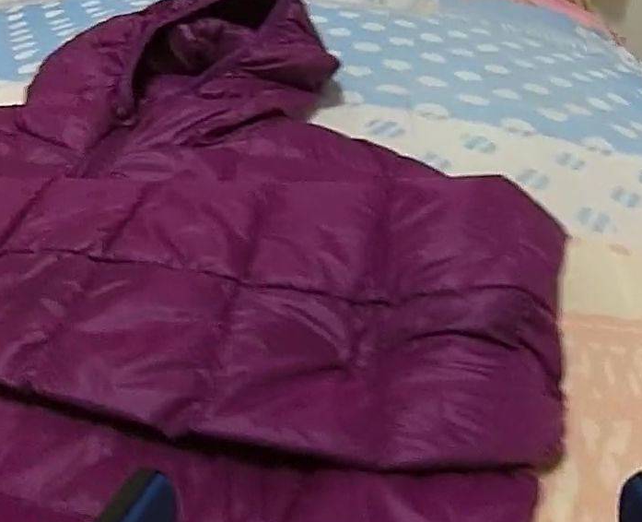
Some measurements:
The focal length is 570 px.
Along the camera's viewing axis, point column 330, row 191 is 27.0 centimeters out.
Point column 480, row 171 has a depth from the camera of 35.6 centimeters.
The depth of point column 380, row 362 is 18.2 centimeters.
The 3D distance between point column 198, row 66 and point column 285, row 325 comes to 29.2 centimeters.
